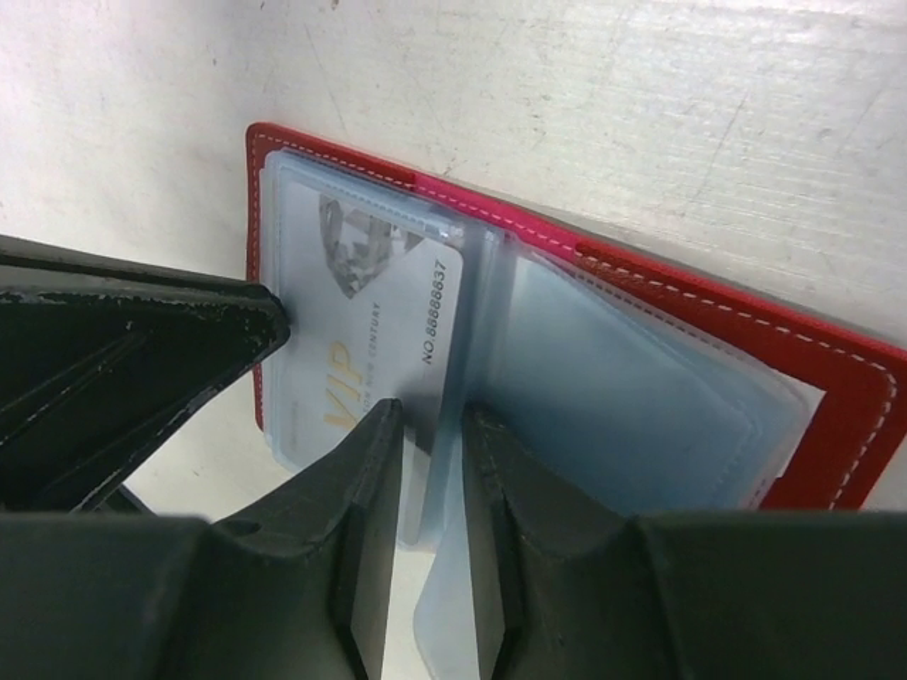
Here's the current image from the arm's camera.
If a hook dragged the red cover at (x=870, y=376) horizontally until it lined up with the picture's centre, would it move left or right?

left

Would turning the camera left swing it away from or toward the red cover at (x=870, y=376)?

away from

